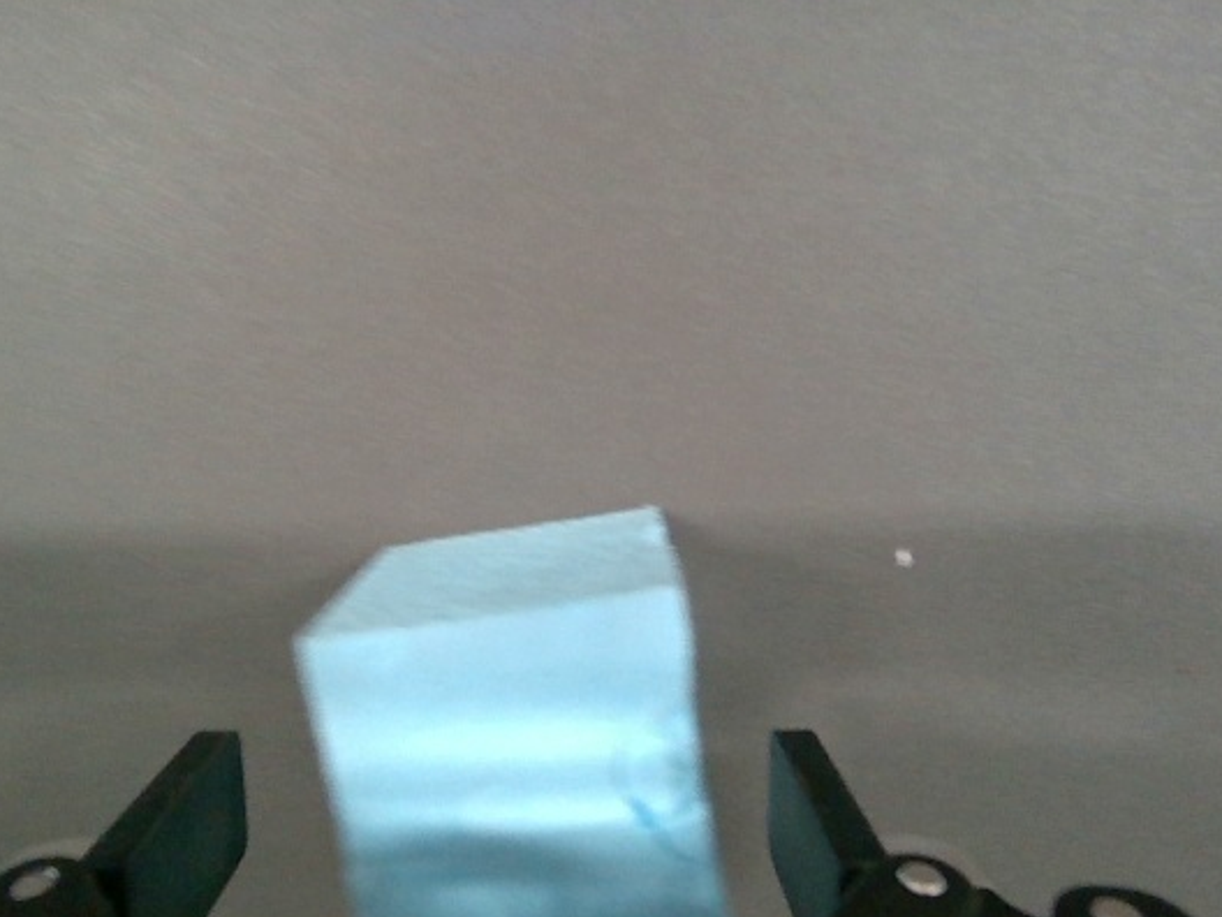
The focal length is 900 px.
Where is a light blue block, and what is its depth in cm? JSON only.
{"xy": [498, 679], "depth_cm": 12.9}
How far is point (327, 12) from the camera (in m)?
0.175
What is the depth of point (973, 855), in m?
0.191
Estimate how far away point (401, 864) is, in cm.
13.2
